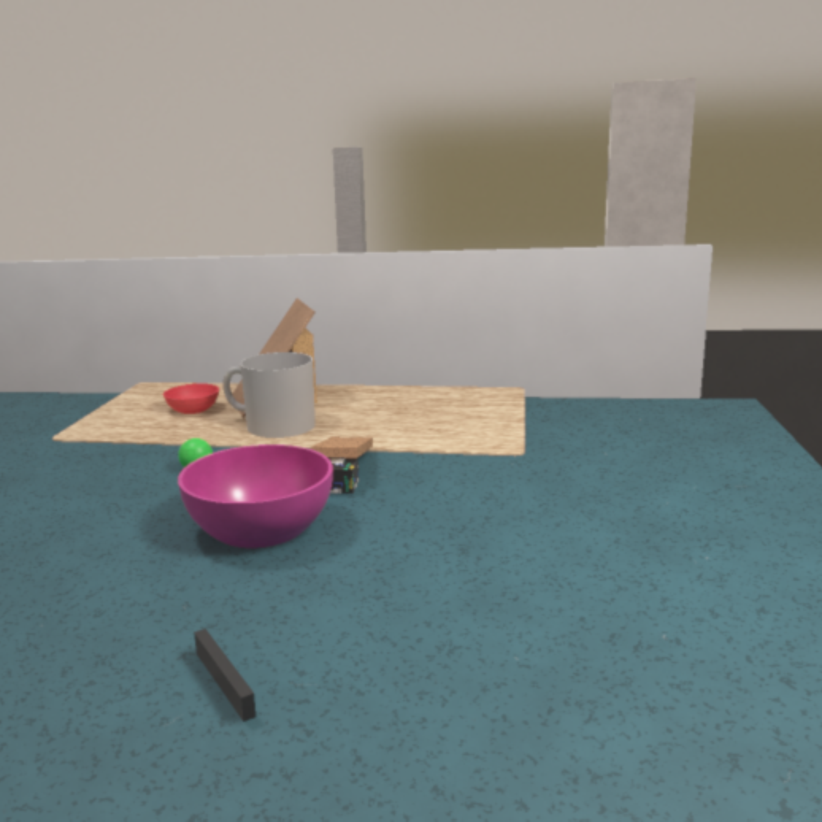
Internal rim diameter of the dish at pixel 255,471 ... 14.2cm
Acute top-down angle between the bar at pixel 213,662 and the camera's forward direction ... 34 degrees
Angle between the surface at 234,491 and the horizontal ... 55 degrees
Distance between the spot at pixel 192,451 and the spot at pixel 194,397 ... 28.0cm
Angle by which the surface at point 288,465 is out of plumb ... 16 degrees
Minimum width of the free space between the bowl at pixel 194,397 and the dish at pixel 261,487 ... 29.5cm
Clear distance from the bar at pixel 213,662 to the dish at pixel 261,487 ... 13.7cm
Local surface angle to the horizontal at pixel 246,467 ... 74 degrees
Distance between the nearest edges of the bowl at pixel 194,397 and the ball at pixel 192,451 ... 17.4cm
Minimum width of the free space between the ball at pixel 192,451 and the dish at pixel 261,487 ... 9.0cm
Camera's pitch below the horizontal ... 18 degrees
